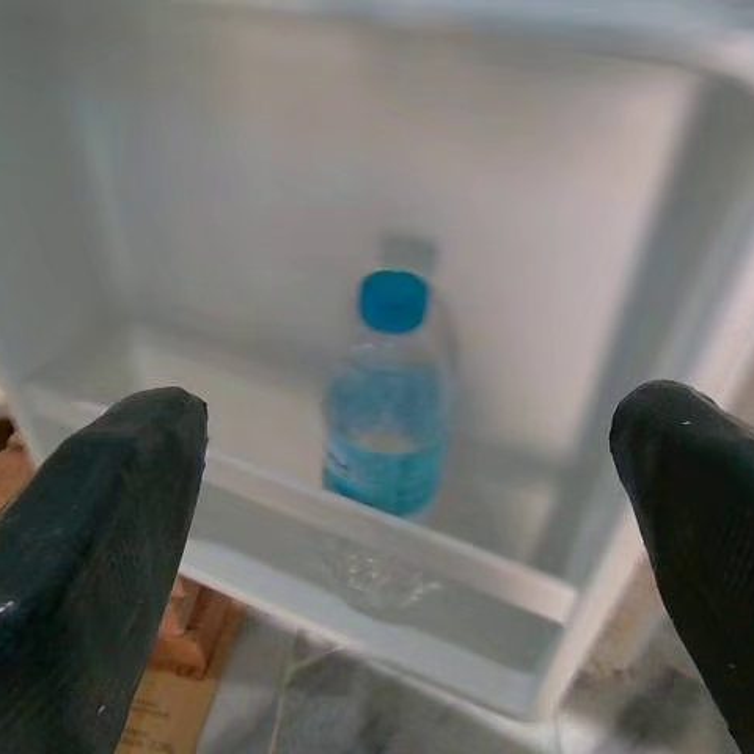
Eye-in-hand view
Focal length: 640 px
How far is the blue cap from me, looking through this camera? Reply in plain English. It's roughly 26.9 cm from the lens.
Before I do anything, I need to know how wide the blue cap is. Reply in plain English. Approximately 2.8 cm.
